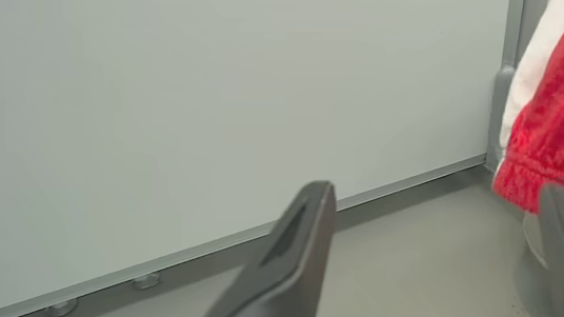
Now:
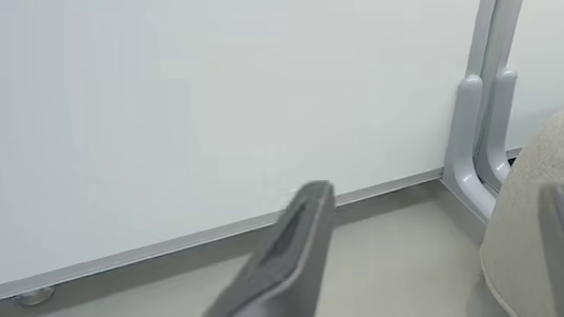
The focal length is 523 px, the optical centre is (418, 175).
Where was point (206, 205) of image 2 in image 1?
[280, 198]
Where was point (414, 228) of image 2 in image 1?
[462, 210]
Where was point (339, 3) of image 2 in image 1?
[383, 14]
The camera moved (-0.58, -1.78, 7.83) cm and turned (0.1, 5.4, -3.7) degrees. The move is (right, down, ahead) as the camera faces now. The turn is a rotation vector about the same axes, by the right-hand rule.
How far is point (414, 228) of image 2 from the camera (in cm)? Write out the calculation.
In image 1: (462, 210)
Lens distortion: small
Corrected for the turn = (462, 210) rotated by (-0.1, -5.4, 3.7) degrees = (410, 212)
Parallax in y = 212 - 228 = -16 px
Pixels from centre = 212 - 175 = 37 px
Depth = (focal length * move down - pixels from centre * move ahead) / parallax = (523 * (-1.78) - 37 * 7.83) / (-16) = (-930.94 - 289.71) / (-16) = -1220.65 / (-16) = 76.3 cm
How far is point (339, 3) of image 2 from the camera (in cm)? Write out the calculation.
In image 1: (383, 14)
Lens distortion: small
Corrected for the turn = (383, 14) rotated by (-0.1, -5.4, 3.7) degrees = (344, 10)
Parallax in y = 10 - 3 = 7 px, too small to triangulate
Depth by eye ~ 56.1 cm
